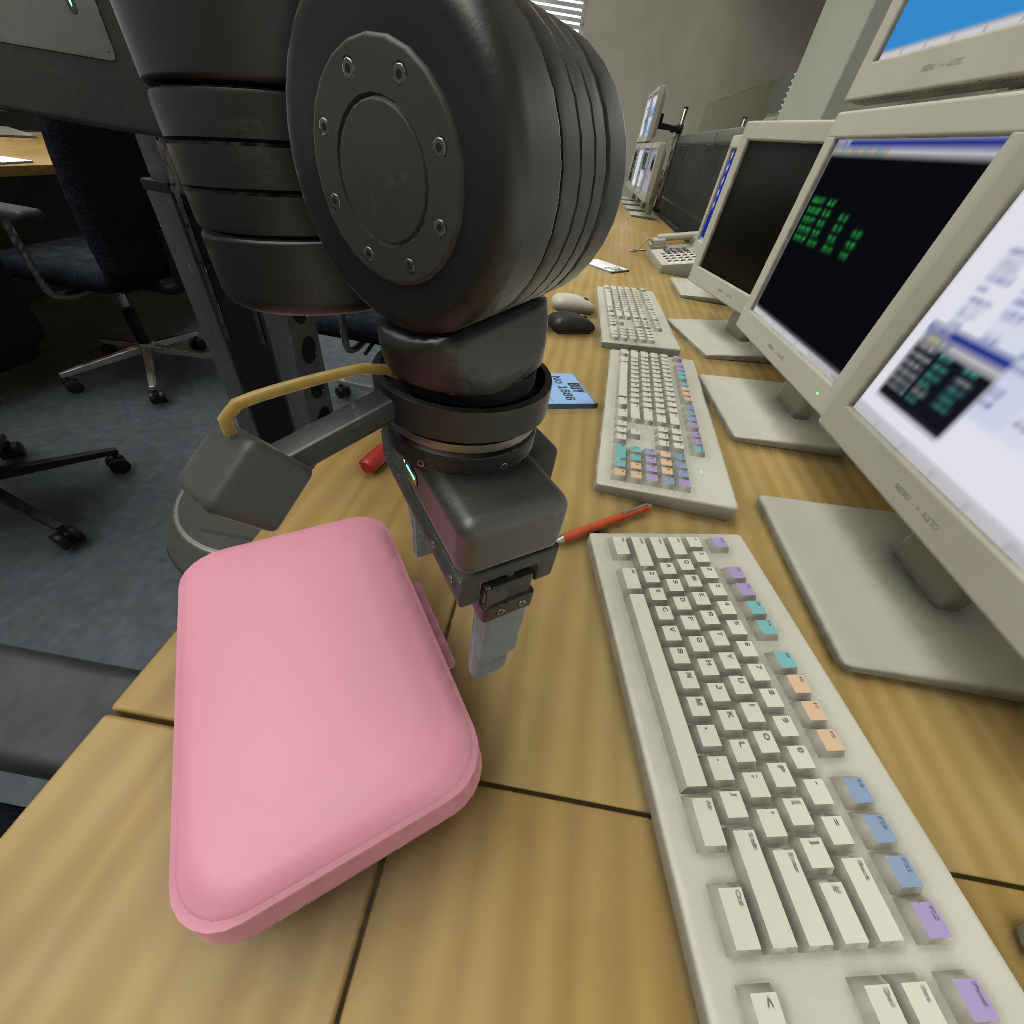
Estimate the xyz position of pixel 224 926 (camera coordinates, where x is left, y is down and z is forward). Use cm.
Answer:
(11.0, 15.8, 15.2)

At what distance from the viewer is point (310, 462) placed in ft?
0.422

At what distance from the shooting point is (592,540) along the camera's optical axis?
0.405m

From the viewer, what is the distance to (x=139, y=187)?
4.574ft

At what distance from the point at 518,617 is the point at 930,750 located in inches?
14.24

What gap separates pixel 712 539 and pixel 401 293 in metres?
0.386

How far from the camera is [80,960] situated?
0.184 meters

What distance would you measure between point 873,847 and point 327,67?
1.352ft

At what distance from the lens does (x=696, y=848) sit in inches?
9.06

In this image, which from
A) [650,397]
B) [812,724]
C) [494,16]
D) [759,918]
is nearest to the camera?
[494,16]

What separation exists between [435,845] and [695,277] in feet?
3.926

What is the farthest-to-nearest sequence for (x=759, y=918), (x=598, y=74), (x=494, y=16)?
1. (x=759, y=918)
2. (x=598, y=74)
3. (x=494, y=16)

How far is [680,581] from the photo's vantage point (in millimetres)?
369

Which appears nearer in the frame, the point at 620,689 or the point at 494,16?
the point at 494,16

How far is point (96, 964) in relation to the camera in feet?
0.604

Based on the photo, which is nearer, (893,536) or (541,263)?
(541,263)

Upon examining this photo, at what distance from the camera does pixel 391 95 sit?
0.267 feet

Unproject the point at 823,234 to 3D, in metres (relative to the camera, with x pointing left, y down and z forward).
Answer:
(-0.447, -0.398, 0.572)

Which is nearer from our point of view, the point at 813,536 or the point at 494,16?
the point at 494,16

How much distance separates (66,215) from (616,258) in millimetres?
3333

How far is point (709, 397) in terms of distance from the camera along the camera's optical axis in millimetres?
711

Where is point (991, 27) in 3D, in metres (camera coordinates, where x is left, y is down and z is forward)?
(-0.460, -0.465, 0.382)

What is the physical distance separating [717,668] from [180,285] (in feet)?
7.358
